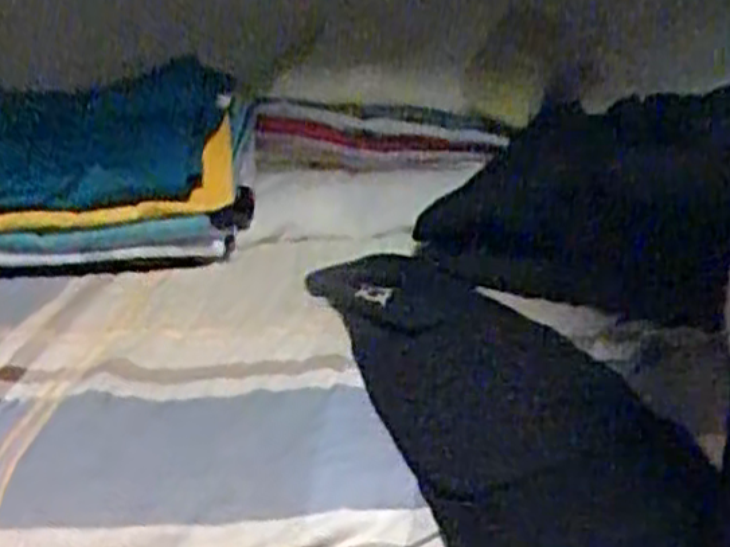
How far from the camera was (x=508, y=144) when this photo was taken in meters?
0.84

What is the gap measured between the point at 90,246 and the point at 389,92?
0.995ft

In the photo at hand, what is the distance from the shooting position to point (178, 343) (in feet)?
2.31

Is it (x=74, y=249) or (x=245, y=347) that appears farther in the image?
(x=74, y=249)

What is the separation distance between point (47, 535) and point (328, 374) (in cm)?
20.8

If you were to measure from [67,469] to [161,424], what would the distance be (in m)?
0.08

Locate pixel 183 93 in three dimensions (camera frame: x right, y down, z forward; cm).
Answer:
(-15.9, -15.8, 81.6)

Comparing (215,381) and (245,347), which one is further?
(245,347)

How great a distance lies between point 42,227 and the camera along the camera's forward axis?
840 millimetres

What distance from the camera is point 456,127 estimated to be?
0.84 metres

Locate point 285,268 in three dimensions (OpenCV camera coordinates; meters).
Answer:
(-0.069, -0.005, 0.812)

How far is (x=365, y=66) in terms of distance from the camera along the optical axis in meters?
0.74

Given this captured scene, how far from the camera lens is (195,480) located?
0.60 meters

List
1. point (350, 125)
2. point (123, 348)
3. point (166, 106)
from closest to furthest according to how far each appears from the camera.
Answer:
point (123, 348), point (166, 106), point (350, 125)

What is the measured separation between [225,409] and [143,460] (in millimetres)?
63

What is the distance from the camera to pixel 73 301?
78.4 centimetres

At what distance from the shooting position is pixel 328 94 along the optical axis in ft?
2.85

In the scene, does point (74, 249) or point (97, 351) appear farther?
point (74, 249)

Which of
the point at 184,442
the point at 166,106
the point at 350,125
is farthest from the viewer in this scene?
the point at 350,125

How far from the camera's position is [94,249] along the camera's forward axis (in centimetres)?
83.8

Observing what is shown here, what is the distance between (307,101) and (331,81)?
0.09 m

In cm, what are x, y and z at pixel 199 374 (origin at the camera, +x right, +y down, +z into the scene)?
(-11.7, 7.2, 66.2)

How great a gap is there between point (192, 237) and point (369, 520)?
1.211ft
